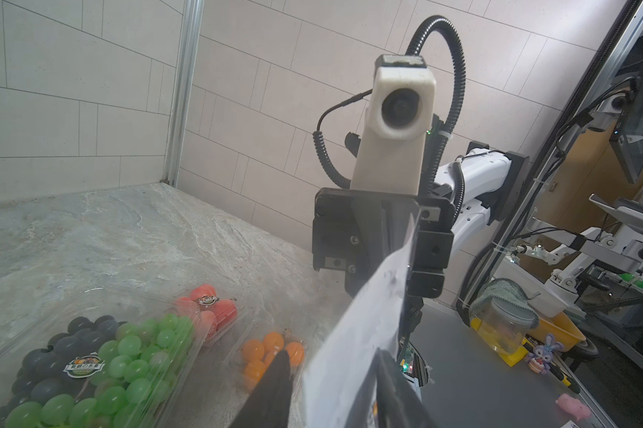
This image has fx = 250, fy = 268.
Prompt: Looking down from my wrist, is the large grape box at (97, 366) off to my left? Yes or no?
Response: Yes.

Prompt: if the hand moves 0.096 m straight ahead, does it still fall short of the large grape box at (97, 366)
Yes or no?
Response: No.

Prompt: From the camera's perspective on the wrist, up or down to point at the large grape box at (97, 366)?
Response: Down.

